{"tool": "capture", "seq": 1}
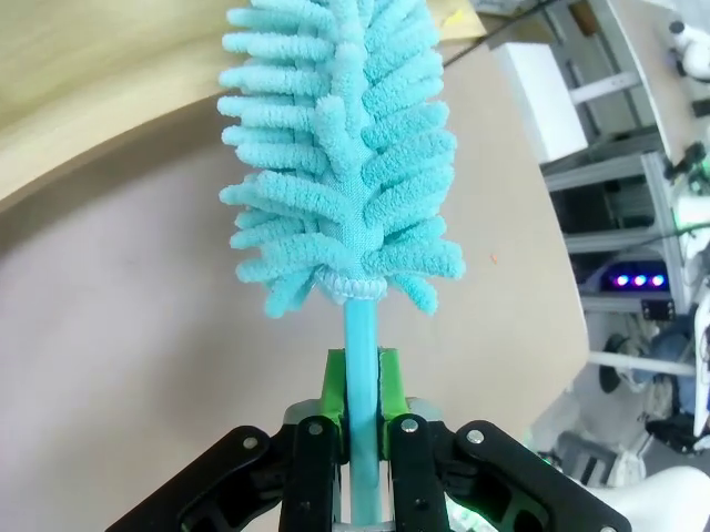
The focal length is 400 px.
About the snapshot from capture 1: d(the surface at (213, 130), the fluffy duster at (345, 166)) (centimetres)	25.3
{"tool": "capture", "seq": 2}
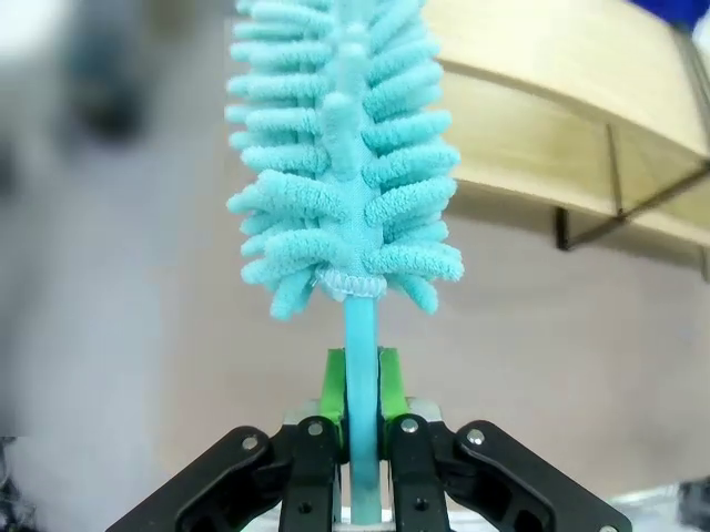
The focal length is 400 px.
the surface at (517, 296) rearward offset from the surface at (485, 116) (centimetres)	12.2
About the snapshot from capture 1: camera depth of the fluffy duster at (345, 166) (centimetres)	10.4
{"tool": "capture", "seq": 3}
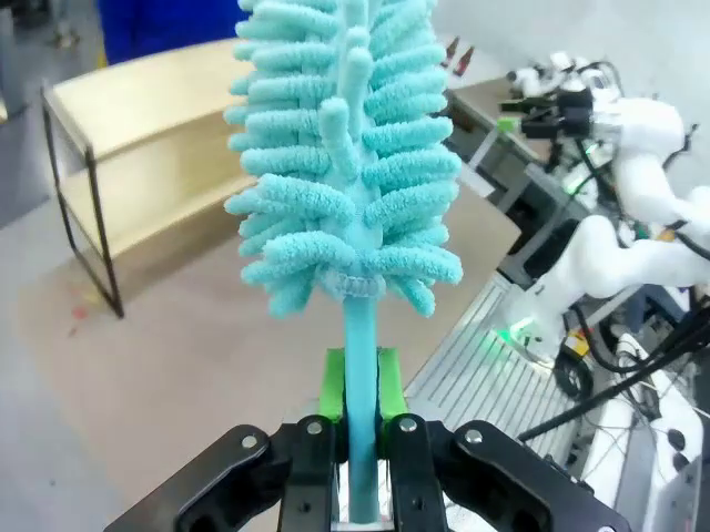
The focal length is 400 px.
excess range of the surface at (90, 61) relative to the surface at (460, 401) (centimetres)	133.9
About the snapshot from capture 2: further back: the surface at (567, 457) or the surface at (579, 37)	surface at (567, 457)
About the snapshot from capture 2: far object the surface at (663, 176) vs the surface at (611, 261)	surface at (611, 261)
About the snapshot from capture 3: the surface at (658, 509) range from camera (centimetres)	74.0
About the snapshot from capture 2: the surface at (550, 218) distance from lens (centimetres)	61.1
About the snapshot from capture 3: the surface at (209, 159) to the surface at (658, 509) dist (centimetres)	139.5
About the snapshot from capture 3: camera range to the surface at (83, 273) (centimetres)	61.9
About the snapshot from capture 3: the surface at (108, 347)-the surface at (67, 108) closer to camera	surface at (67, 108)
